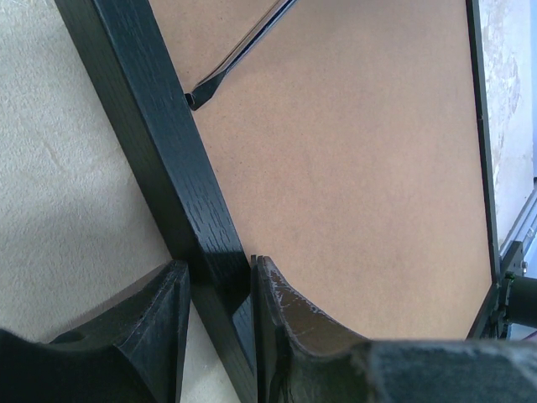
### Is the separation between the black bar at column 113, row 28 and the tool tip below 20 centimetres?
Yes

